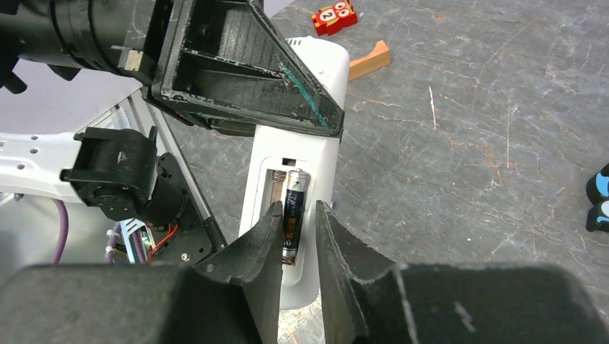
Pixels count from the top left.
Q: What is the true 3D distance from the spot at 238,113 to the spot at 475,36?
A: 423 mm
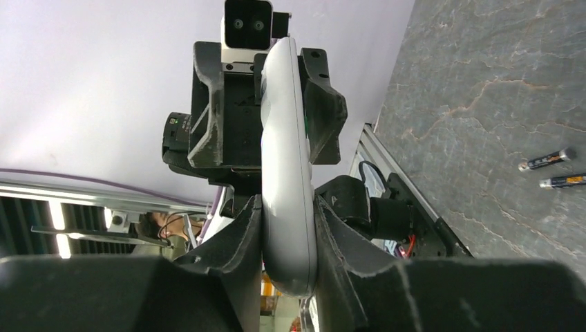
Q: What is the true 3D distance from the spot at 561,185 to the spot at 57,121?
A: 867 mm
